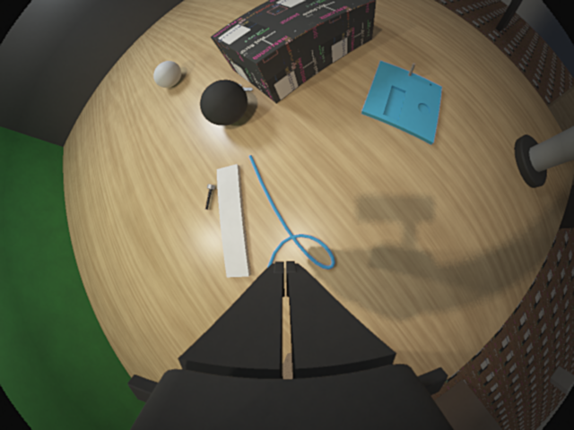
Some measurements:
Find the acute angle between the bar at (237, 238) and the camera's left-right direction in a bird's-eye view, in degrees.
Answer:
83 deg
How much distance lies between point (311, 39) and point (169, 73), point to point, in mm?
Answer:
265 mm
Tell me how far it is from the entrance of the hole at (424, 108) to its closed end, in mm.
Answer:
4 mm
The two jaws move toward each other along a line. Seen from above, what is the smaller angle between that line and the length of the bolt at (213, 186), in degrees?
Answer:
78 deg
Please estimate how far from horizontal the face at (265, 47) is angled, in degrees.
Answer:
0 deg
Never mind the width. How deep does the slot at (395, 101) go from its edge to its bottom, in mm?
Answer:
6 mm
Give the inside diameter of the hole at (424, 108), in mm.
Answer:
19 mm
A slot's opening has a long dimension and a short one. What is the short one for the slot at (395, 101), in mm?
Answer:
22 mm
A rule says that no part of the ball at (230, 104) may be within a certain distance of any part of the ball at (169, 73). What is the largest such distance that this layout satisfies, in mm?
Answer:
136 mm
